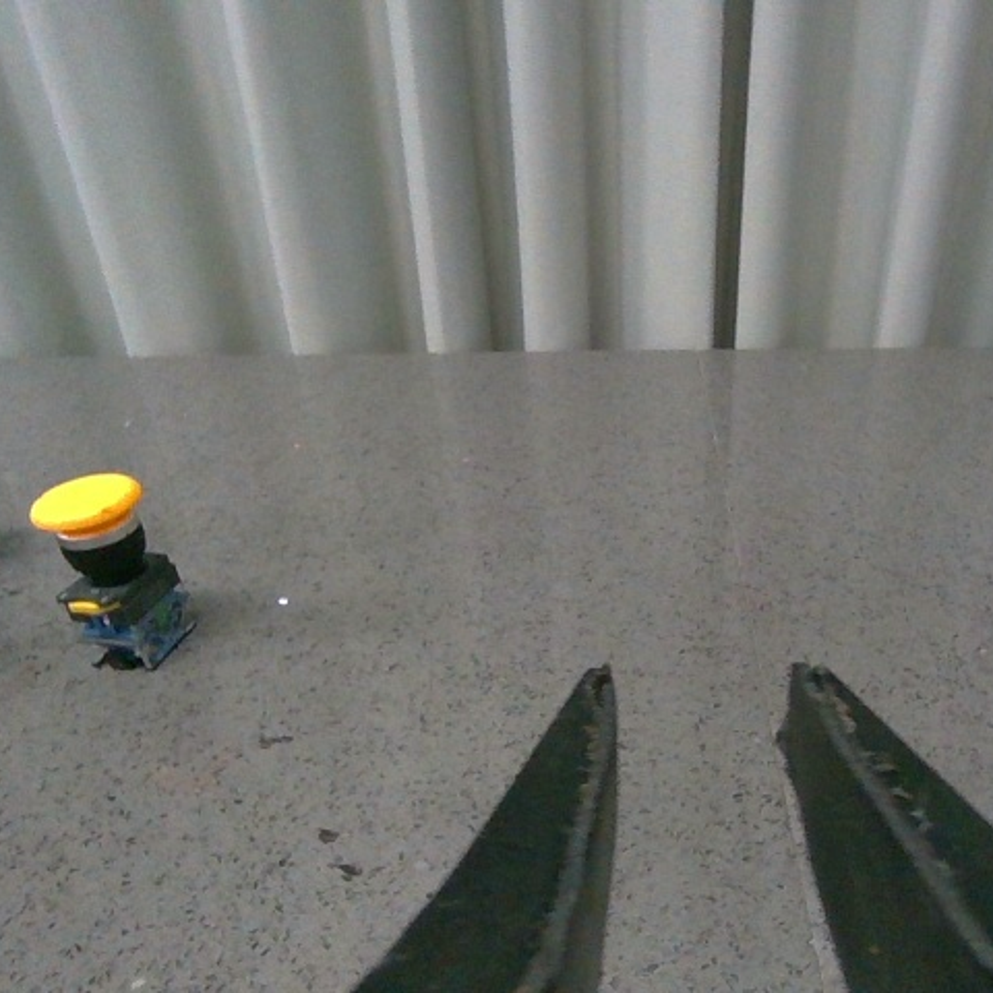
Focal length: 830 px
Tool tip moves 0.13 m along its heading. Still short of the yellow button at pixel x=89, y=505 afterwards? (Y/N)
Y.
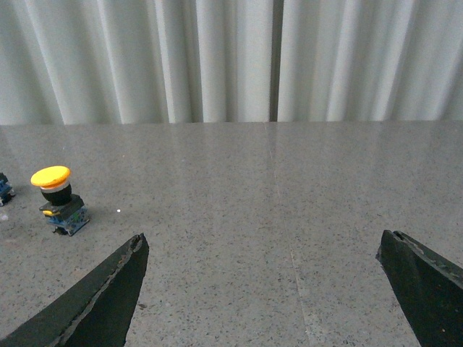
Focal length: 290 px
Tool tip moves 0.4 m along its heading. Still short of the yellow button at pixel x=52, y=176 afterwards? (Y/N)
N.
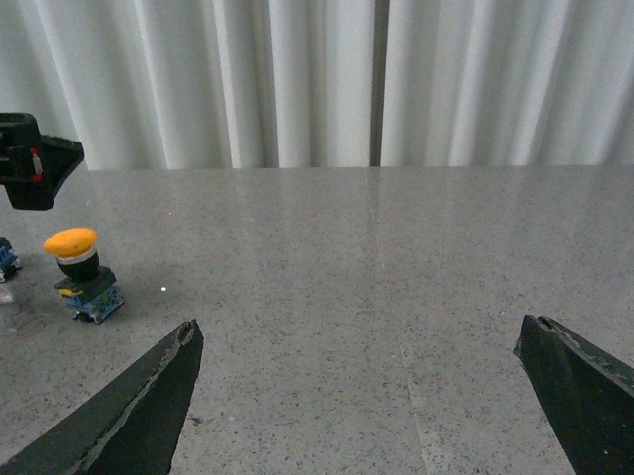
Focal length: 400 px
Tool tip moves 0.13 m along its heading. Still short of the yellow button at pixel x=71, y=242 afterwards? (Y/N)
Y.
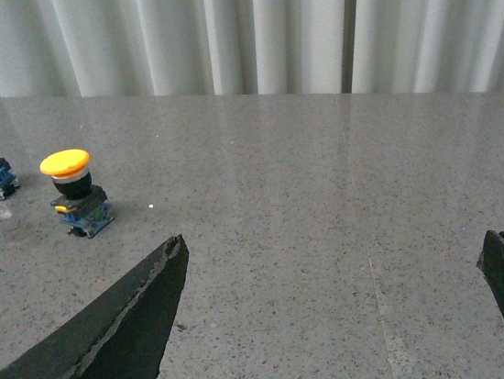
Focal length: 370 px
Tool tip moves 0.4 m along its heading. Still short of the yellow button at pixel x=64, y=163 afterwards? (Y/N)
N.
